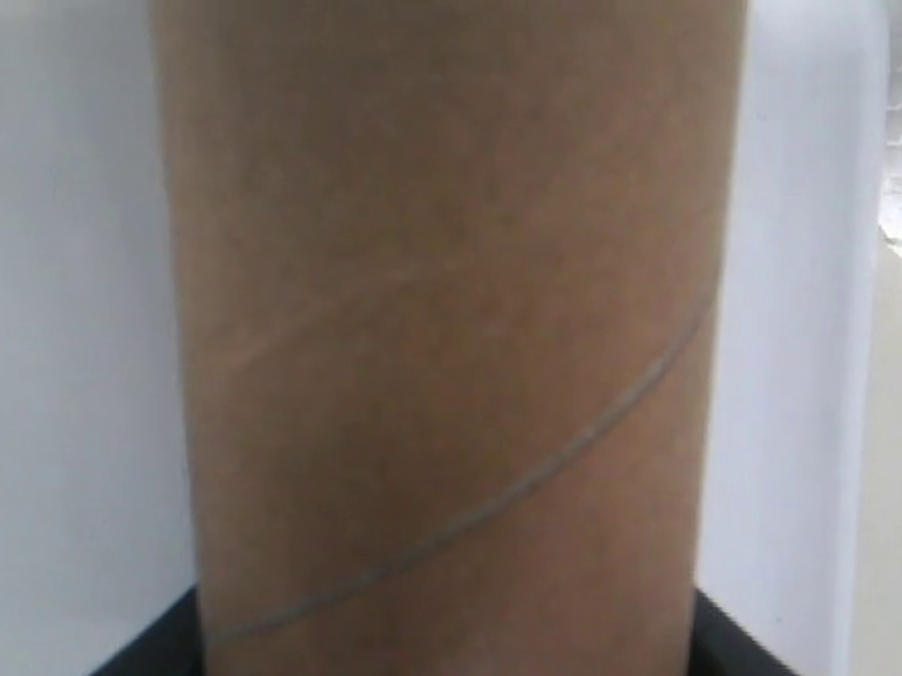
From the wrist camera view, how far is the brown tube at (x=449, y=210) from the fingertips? Approximately 7.3 cm
